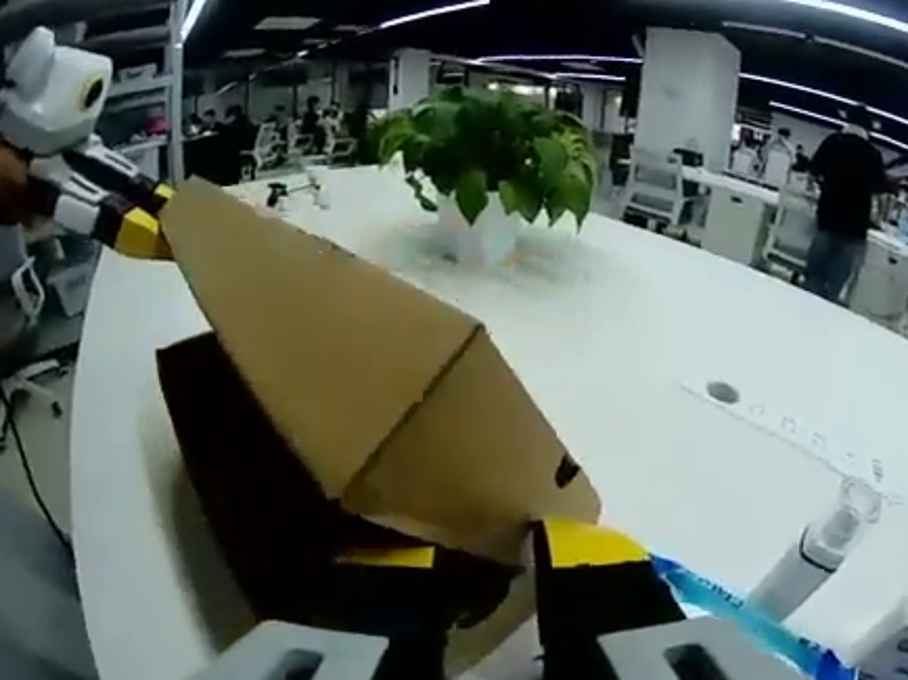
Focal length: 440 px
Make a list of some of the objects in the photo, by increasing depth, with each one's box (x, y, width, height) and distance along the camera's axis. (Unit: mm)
green potted plant: [379, 88, 217, 176]; 606 mm
white office chair: [764, 192, 52, 80]; 2439 mm
white office chair: [621, 149, 65, 81]; 3099 mm
white office chair: [728, 146, 31, 32]; 4553 mm
white office chair: [243, 123, 42, 57]; 5135 mm

